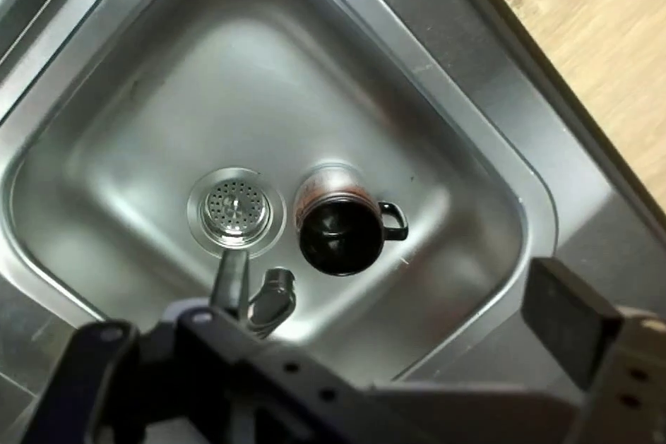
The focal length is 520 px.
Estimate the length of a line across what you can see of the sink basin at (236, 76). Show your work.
Physical size ~ 47.0 cm
Edge pixels: (17, 105), (553, 217)
Size in the image = sqrt((553 - 17)**2 + (217 - 105)**2) = 548 px
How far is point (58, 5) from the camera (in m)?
0.388
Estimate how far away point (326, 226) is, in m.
0.553
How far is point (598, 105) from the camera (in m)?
0.473
